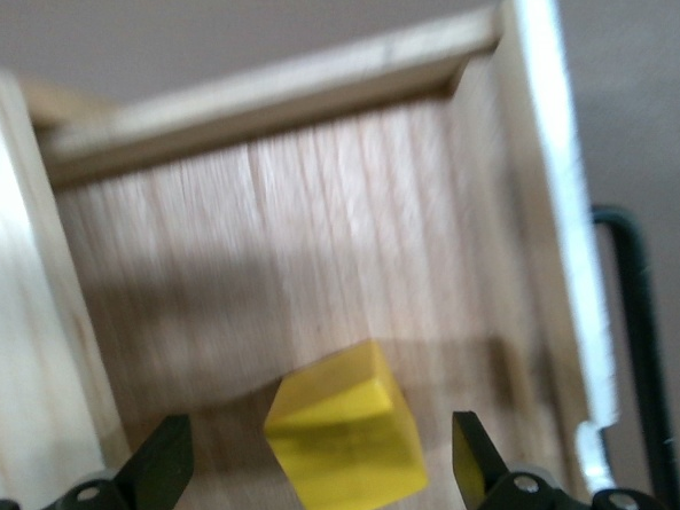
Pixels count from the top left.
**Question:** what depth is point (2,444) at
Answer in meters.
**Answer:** About 0.130 m

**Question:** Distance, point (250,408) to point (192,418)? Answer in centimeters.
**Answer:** About 3.2 cm

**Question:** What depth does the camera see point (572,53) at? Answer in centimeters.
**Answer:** About 29.3 cm

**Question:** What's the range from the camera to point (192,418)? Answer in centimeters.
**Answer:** About 23.0 cm

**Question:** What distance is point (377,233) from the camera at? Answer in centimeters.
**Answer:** About 20.7 cm

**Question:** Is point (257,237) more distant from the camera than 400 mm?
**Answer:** No

